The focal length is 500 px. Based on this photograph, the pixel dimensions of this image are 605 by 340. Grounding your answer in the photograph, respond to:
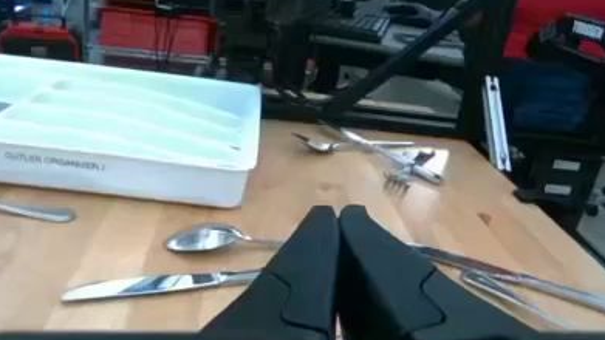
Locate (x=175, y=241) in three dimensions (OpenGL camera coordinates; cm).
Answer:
(-10.6, -6.0, -42.1)

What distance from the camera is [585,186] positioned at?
0.85 meters

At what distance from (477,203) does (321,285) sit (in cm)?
50.7

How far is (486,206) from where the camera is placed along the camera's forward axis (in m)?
0.54

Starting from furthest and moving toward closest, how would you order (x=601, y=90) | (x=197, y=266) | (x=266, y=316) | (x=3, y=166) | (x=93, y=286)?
(x=601, y=90) → (x=3, y=166) → (x=197, y=266) → (x=93, y=286) → (x=266, y=316)

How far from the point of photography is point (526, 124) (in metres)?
0.84

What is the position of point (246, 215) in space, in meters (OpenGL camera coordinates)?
(-0.050, -0.040, -0.451)

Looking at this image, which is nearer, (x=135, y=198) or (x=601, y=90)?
(x=135, y=198)

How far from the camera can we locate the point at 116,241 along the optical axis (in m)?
0.41

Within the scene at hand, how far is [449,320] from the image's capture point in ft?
0.20

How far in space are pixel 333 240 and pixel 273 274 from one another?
0.02m

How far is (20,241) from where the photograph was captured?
0.39 m

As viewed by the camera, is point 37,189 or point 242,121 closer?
point 37,189

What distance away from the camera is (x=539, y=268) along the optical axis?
1.438 ft

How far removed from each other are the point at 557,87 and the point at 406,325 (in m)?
0.89

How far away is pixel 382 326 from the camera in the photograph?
77 mm

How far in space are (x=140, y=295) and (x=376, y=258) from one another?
319 millimetres

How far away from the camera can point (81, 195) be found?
1.537 feet

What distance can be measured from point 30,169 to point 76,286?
0.15 meters

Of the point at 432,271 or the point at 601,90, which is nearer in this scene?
the point at 432,271

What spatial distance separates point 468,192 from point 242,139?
259 millimetres

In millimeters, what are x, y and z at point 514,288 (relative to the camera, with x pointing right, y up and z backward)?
(170, -95, -409)

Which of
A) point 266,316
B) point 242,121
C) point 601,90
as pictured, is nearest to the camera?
point 266,316
